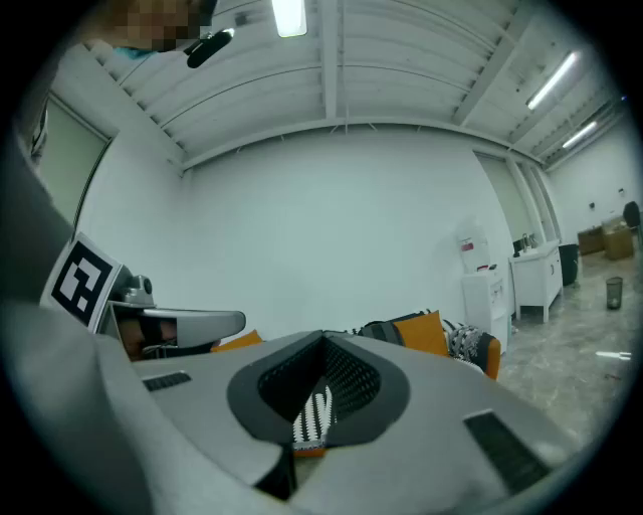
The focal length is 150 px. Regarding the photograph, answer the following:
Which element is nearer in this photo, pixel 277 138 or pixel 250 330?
pixel 250 330

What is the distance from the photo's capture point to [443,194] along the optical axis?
1.344 m

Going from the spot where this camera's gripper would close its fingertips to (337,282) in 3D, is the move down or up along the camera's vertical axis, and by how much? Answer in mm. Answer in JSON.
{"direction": "down", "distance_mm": 160}

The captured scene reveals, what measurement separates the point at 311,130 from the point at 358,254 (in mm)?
1644

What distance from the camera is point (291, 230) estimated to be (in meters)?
1.350

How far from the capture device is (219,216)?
1424 mm

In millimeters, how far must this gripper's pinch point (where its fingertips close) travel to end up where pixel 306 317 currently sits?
1205

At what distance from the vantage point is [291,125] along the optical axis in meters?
1.332

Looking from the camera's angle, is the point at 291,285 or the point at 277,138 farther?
the point at 277,138

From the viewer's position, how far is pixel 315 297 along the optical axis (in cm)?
124.1

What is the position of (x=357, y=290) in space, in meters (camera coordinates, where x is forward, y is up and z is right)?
(1.235, -0.280, 0.287)

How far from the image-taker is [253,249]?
133.8cm

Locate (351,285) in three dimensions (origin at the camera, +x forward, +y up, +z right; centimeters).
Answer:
(124.5, -23.8, 23.7)

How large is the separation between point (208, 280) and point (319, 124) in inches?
80.69

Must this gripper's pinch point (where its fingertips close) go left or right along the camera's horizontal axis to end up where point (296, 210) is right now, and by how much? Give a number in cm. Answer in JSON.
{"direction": "left", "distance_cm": 23.7}

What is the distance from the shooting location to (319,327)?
3.929 ft

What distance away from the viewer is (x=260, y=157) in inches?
60.13

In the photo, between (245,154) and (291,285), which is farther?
(245,154)

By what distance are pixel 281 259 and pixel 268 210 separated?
0.504 meters

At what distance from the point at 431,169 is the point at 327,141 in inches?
49.86

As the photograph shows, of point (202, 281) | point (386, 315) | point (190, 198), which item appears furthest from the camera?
point (190, 198)

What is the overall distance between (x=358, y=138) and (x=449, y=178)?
119.7cm

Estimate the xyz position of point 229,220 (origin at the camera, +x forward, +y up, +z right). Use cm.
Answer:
(140.7, 37.3, -96.6)

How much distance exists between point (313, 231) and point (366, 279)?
2.012ft

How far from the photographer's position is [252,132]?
52.81 inches

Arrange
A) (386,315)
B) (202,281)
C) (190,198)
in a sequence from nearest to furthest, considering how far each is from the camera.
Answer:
1. (386,315)
2. (202,281)
3. (190,198)

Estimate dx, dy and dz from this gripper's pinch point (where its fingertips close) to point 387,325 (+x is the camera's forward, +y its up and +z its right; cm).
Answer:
(81.8, -40.8, 44.0)
